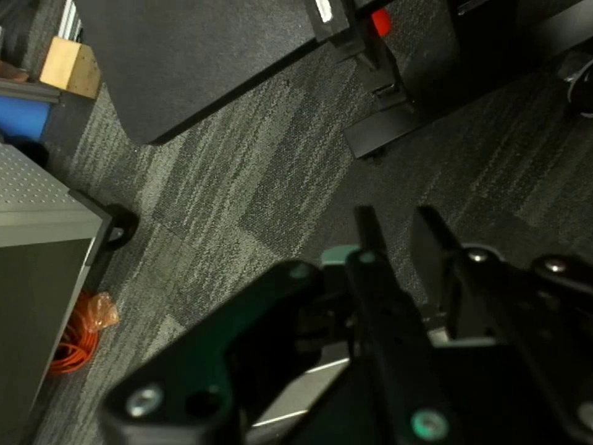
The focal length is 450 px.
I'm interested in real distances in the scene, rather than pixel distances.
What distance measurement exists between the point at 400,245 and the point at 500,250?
200 millimetres

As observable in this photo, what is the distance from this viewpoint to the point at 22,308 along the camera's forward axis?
1178 millimetres

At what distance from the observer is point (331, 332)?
0.403 feet

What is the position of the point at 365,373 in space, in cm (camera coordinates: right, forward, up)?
(1.3, 8.6, -2.9)

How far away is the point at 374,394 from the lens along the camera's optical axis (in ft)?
0.27

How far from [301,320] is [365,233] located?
40 millimetres

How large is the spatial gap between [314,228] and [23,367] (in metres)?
0.89

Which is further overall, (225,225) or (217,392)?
(225,225)

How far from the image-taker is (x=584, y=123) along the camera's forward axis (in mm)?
811

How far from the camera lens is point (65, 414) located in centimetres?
137.3

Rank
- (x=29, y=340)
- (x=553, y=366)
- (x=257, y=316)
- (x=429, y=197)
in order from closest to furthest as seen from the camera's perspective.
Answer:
(x=553, y=366) < (x=257, y=316) < (x=429, y=197) < (x=29, y=340)

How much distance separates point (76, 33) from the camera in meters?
1.31

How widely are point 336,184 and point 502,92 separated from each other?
0.39 m

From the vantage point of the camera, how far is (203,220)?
1.17 metres

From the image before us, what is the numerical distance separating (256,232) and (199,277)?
7.94 inches

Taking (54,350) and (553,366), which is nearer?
(553,366)

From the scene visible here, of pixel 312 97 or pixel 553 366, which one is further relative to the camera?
pixel 312 97

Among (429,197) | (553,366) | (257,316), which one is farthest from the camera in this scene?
(429,197)

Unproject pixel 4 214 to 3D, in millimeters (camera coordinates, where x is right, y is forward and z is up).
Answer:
(-642, 1064, 18)

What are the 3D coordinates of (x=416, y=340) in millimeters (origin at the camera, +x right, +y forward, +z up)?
(23, 85, -23)

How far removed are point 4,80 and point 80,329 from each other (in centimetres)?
70.9

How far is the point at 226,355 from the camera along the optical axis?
3.56 inches

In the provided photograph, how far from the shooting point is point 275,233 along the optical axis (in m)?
1.07
